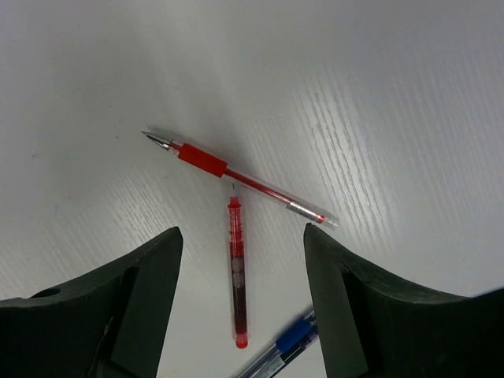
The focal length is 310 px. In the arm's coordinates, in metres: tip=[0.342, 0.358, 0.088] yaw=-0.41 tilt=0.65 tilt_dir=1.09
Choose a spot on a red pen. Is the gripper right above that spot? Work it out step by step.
Red pen: pixel (237, 247)
Going straight down, the gripper lands at: (241, 202)
Error right in the picture ≈ -0.003 m
Error up in the picture ≈ -0.031 m
Picture right, in the arm's axes = (cos(yaw), sin(yaw)) = (cos(-0.41), sin(-0.41)) = (0.917, -0.399)
Picture up, in the arm's axes = (-sin(yaw), cos(yaw)) = (0.399, 0.917)
Move = error right * picture right + error up * picture up = -0.003 * (0.917, -0.399) + (-0.031) * (0.399, 0.917) = (-0.015, -0.027) m
Goal = tip + move = (0.342, 0.358) + (-0.015, -0.027) = (0.327, 0.331) m
Distance to move = sqrt((-0.015)^2 + (-0.027)^2) = 0.031 m
Lined up (within 0.02 m)? 0.031 >= 0.02, so no
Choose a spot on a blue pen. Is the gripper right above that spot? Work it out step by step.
Blue pen: pixel (302, 328)
Going straight down, the gripper lands at: (241, 202)
Error right in the picture ≈ 0.042 m
Error up in the picture ≈ -0.097 m
Picture right, in the arm's axes = (cos(yaw), sin(yaw)) = (cos(-0.41), sin(-0.41)) = (0.917, -0.399)
Picture up, in the arm's axes = (-sin(yaw), cos(yaw)) = (0.399, 0.917)
Move = error right * picture right + error up * picture up = 0.042 * (0.917, -0.399) + (-0.097) * (0.399, 0.917) = (0.000, -0.106) m
Goal = tip + move = (0.342, 0.358) + (0.000, -0.106) = (0.342, 0.252) m
Distance to move = sqrt(0.000^2 + (-0.106)^2) = 0.106 m
Lined up (within 0.02 m)? 0.106 >= 0.02, so no
